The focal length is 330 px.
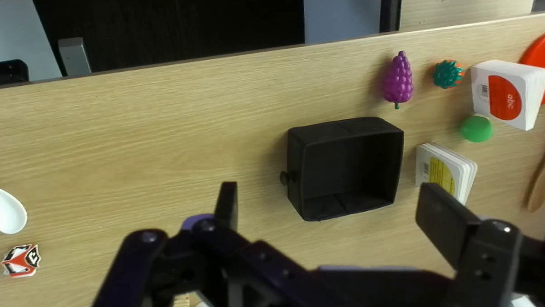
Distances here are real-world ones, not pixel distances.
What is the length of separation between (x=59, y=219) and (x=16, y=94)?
0.613 ft

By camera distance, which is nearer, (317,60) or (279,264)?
(279,264)

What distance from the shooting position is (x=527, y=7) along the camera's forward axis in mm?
811

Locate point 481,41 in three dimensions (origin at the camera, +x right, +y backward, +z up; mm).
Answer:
(347, -559, 186)

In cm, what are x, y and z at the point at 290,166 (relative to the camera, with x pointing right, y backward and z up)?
(2.8, -53.3, -2.1)

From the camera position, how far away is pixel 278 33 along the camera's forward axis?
126.9 centimetres

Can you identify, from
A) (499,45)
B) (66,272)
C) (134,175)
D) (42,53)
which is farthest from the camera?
(42,53)

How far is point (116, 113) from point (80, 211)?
6.44 inches

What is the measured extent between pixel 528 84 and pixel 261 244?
55.9cm

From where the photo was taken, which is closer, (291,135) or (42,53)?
(291,135)

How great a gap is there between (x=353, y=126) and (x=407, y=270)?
442 millimetres

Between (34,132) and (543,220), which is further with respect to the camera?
(543,220)

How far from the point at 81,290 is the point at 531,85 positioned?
770mm

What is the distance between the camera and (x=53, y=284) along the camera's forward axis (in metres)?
0.53

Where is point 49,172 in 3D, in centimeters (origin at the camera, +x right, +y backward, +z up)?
(-30.8, -45.4, -2.6)

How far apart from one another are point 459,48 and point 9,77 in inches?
26.35

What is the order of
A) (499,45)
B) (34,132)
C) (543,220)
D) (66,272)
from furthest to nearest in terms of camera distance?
(543,220)
(499,45)
(66,272)
(34,132)

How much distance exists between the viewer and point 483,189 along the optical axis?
71.6cm

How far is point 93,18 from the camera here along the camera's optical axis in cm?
109.2

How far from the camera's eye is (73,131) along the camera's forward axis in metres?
0.44

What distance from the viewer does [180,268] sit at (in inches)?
4.36

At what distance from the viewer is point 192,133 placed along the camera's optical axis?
49.0 cm

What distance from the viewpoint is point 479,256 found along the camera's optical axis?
3.67 inches
